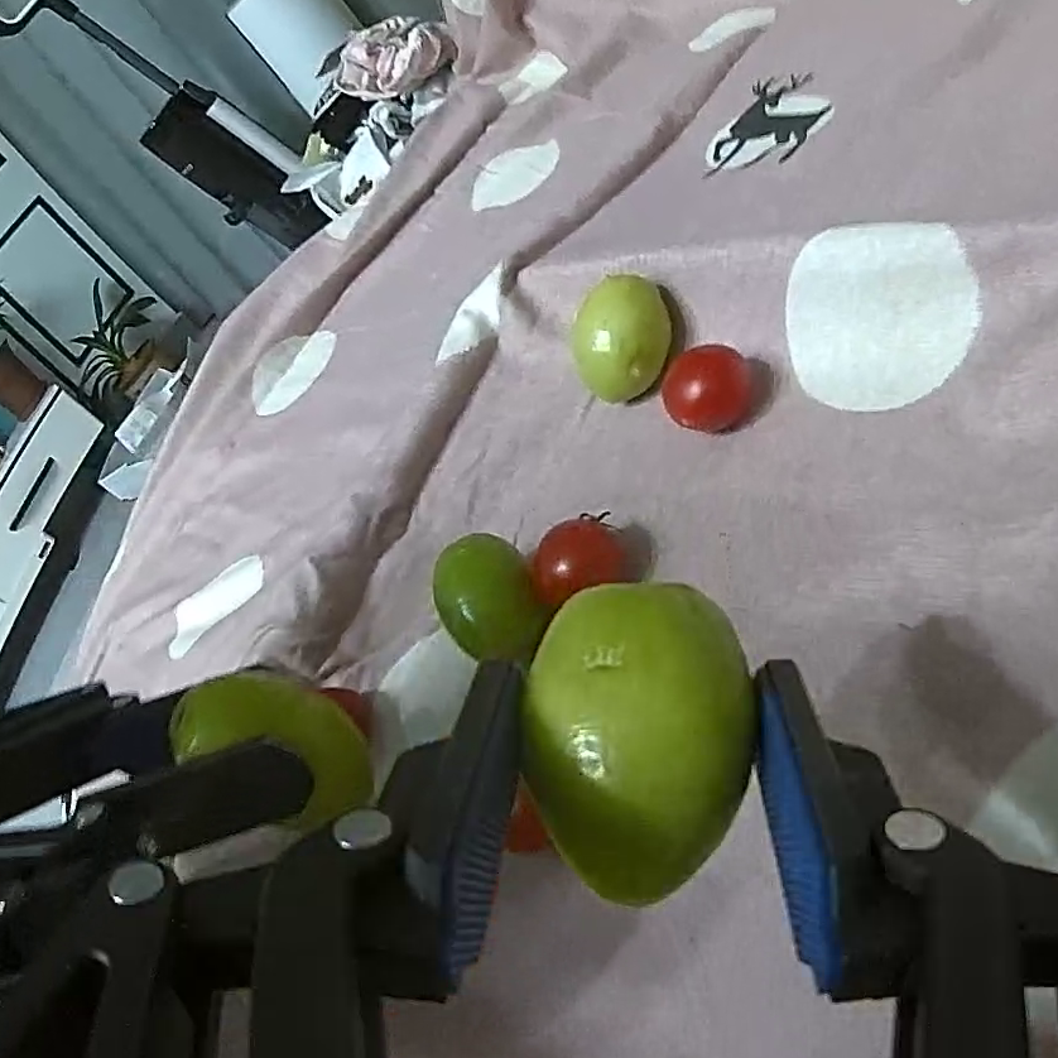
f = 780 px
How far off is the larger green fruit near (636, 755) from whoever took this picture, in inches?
3.9 inches.
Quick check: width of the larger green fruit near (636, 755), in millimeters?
It's about 32 millimeters across.
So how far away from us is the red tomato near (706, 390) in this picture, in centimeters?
Depth: 24.7 centimeters.
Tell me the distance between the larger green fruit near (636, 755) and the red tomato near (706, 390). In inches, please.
Approximately 6.4 inches.
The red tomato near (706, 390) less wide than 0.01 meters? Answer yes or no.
No.
